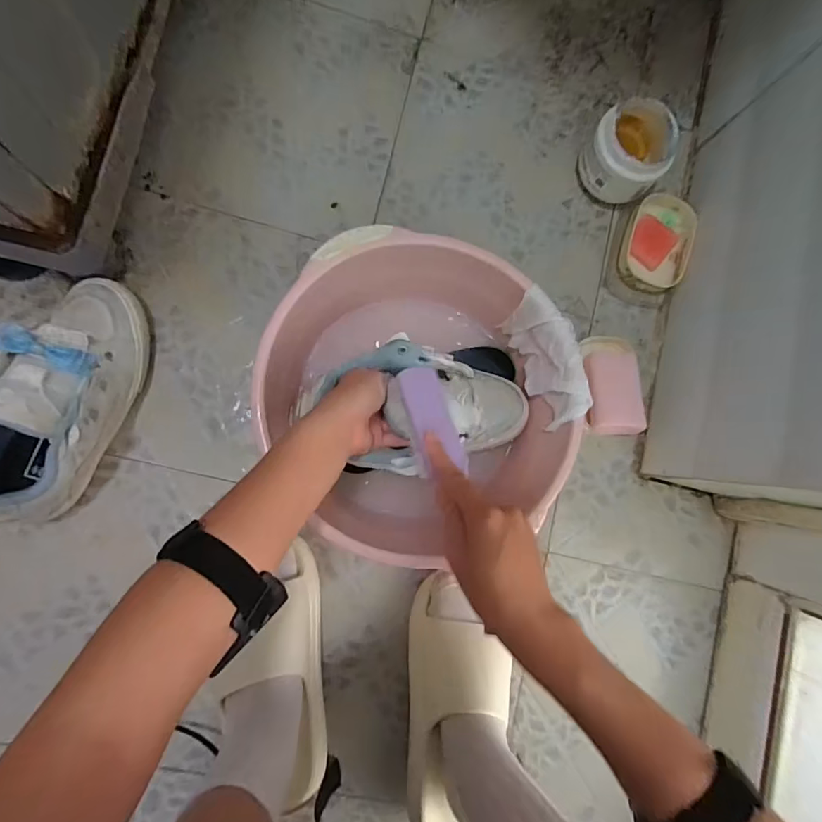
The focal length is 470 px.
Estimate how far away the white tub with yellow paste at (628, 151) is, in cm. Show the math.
Opposite edges: (669, 108), (587, 193)
Actual size ≈ 14.9 cm
Apparent size = sqrt((669 - 587)^2 + (193 - 108)^2) = 118 px
Distance = focal length * actual size / apparent size = 470 * 14.9 / 118 = 59.3 cm
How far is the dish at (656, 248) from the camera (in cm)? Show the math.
Opposite edges: (672, 194), (640, 292)
Actual size ≈ 13.5 cm
Apparent size = sqrt((672 - 640)^2 + (292 - 194)^2) = 103 px
Distance = focal length * actual size / apparent size = 470 * 13.5 / 103 = 61.6 cm
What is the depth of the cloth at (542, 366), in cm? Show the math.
Opposite edges: (526, 289), (576, 420)
Actual size ≈ 14.5 cm
Apparent size = sqrt((576 - 526)^2 + (420 - 289)^2) = 140 px
Distance = focal length * actual size / apparent size = 470 * 14.5 / 140 = 48.7 cm
